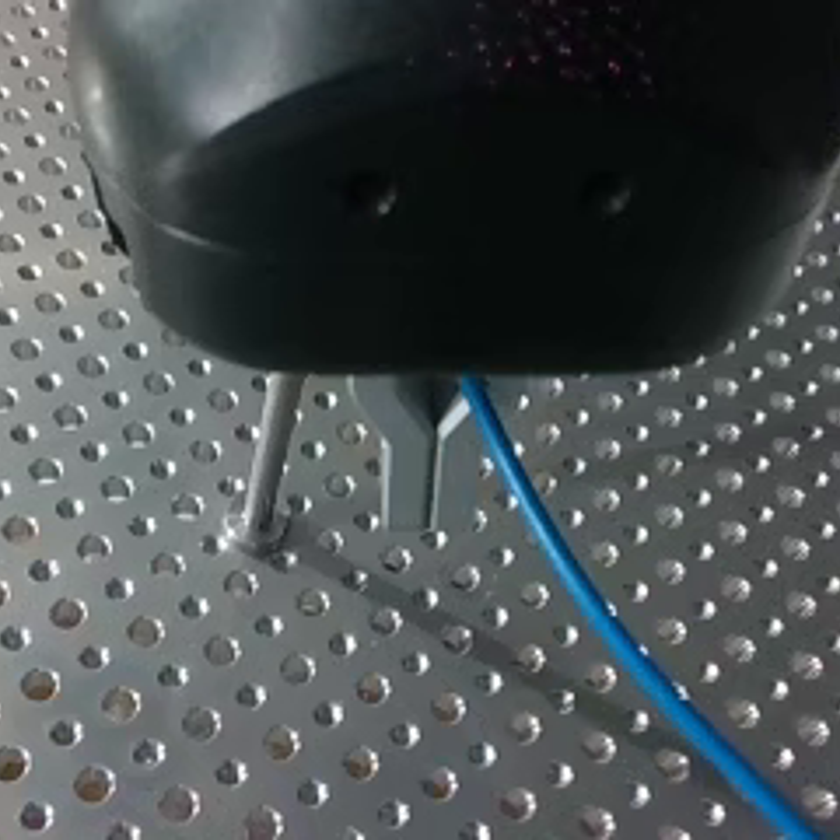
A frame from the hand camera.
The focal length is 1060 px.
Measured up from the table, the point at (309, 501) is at 0 centimeters.
